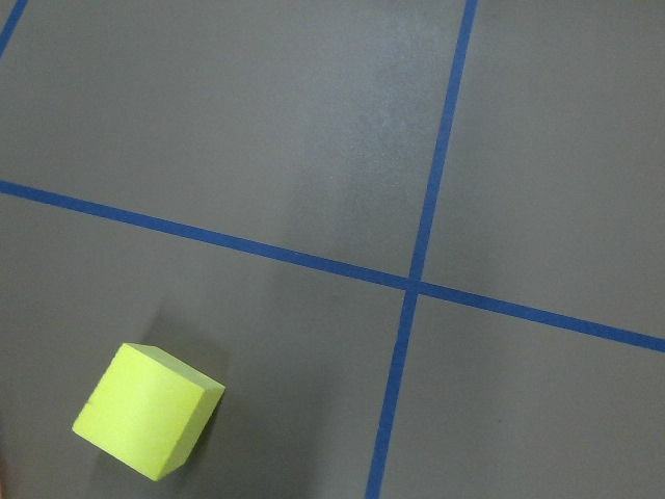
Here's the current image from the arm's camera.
### Guess how far the spot at pixel (440, 157) is from the lens.
401 millimetres

### How far away does the spot at pixel (457, 356) sit from the point where this was shot?
364 millimetres

### So how far away from us is the spot at pixel (487, 264) in this picture?
380 millimetres

### the spot at pixel (166, 238) further than 200 millimetres from cam
(Y/N)
Y

### In this picture, how far from the camera is the spot at pixel (293, 437)?
348 millimetres

### If I'm looking through this camera, how far away is the spot at pixel (357, 372)?
360 millimetres

